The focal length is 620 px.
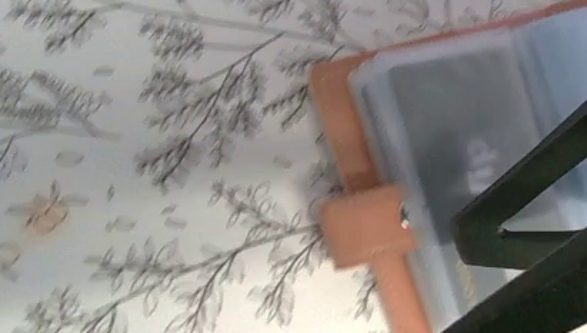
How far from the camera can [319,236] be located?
7.95 inches

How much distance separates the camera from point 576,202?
21.3 cm

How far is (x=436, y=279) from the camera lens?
0.191m

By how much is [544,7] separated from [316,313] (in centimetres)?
14.6

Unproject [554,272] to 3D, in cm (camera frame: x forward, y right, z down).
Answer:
(9.2, 4.1, 1.7)

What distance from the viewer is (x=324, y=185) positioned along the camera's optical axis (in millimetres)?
205

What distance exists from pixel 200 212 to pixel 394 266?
0.205 feet

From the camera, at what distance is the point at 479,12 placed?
0.225 meters

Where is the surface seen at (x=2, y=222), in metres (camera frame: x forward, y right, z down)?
(0.186, -0.078, 0.016)

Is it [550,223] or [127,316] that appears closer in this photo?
[127,316]

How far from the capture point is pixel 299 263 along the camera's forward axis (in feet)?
0.655

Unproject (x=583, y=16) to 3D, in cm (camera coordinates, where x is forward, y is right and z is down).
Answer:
(22.3, 11.0, -5.8)

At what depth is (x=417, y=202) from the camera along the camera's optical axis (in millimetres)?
192

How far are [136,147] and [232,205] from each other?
3.2cm

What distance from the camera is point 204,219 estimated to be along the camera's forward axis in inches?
7.72

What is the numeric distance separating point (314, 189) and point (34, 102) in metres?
0.084

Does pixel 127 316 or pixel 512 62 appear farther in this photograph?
pixel 512 62

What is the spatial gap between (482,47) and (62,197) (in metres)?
0.139

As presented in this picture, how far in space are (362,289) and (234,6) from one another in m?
0.100

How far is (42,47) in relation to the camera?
19.4cm
